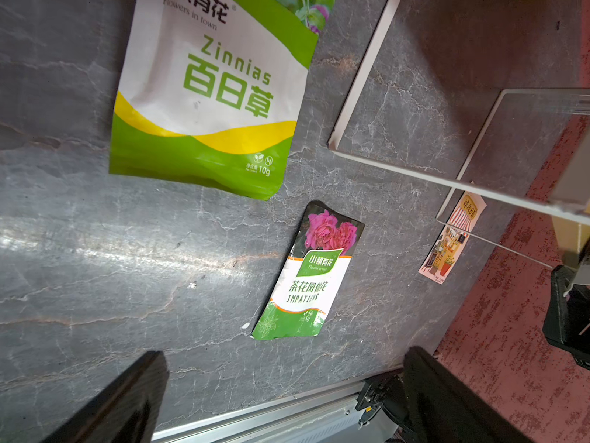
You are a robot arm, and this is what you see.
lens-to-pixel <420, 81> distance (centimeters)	27.1
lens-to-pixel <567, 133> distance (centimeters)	69.1
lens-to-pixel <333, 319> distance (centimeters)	34.7
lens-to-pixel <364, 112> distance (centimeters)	24.0
